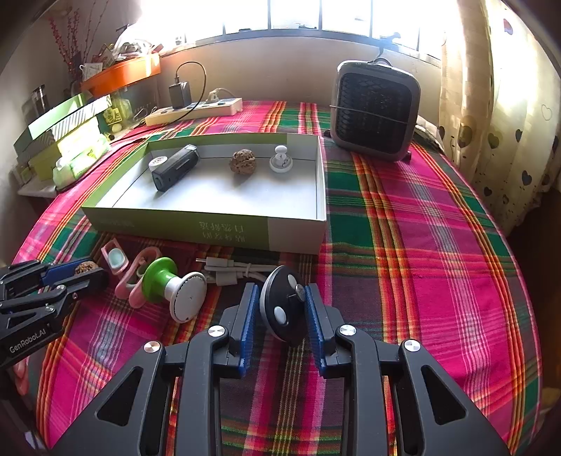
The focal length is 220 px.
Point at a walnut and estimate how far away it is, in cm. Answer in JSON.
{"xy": [242, 162], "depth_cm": 21.1}
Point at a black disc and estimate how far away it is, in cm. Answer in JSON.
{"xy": [279, 290], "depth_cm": 10.8}
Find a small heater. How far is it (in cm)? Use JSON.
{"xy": [374, 103], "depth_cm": 21.1}
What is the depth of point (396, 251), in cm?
16.0
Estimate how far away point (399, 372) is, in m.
0.059
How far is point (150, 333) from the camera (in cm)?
11.6
